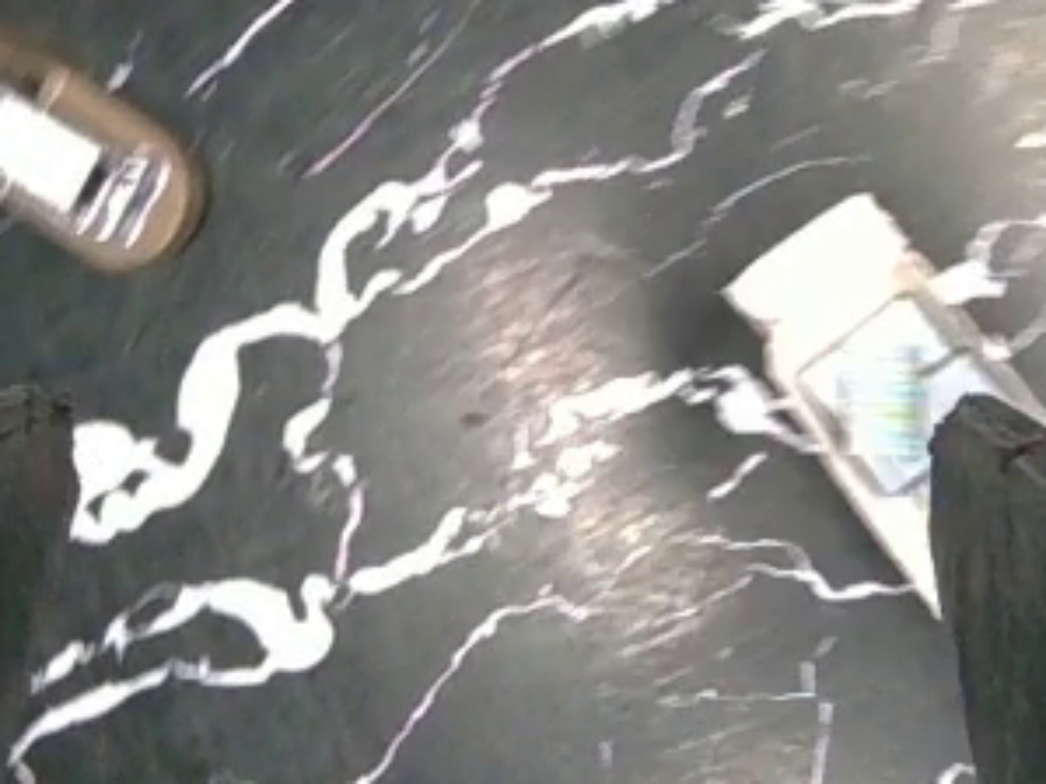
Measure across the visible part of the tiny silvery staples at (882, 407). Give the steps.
Actual size ≈ 3.4 cm
Edges: (819, 454), (982, 333)
Size in pixels = sqrt((982 - 819)^2 + (454 - 333)^2) = 203 px
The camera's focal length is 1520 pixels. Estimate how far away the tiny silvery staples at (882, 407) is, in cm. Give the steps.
Depth = focal length * actual size / size in pixels = 1520 * 3.4 / 203 = 25.5 cm
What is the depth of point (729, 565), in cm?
26.9
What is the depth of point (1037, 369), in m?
0.256
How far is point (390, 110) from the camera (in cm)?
28.4
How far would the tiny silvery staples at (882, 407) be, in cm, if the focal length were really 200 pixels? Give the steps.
Depth = focal length * actual size / size in pixels = 200 * 3.4 / 203 = 3.3 cm
